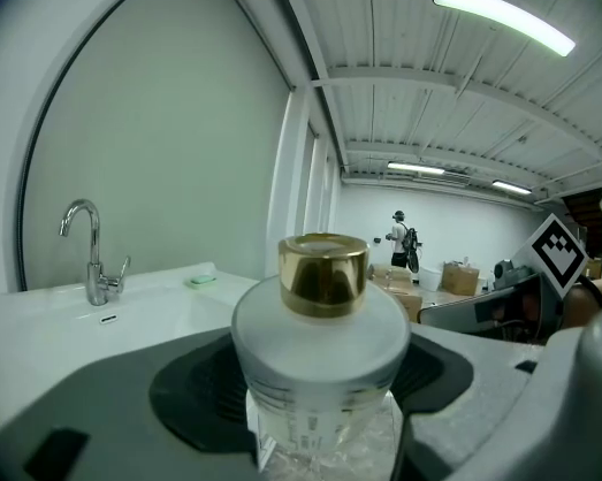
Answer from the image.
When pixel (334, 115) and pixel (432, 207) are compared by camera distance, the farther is pixel (432, 207).
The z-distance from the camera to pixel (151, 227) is 0.62 meters.
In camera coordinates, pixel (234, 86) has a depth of 0.88 meters.
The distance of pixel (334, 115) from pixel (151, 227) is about 2.57 meters.
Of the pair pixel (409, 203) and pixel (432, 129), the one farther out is pixel (409, 203).
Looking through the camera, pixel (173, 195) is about 0.70 meters away.
